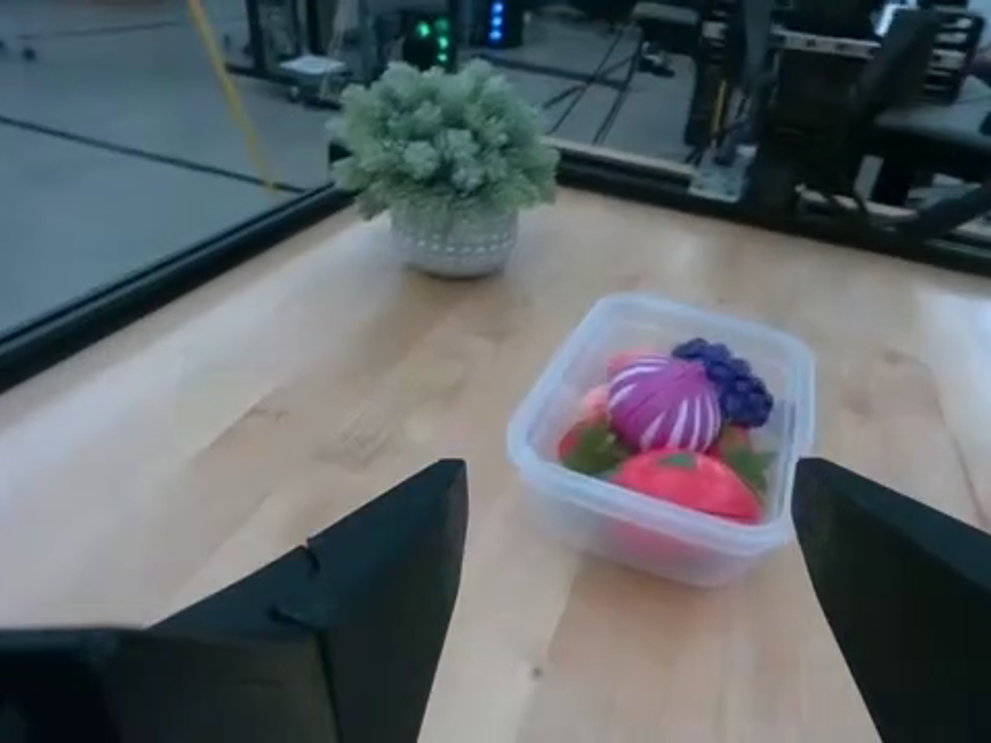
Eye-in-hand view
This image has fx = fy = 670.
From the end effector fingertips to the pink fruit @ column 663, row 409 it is 19.3cm.
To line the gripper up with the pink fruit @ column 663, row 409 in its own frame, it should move 2.9cm right and 6.1cm down.
